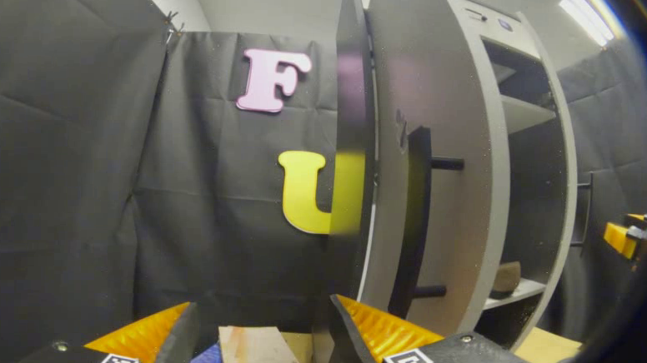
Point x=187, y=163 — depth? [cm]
86.6 centimetres
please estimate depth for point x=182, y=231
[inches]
32.0 inches
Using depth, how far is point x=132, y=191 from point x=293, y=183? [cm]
59.3 centimetres
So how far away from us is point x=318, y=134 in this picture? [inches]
41.4 inches
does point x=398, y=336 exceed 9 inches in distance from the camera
Nope
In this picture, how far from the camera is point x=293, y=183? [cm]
96.8 centimetres
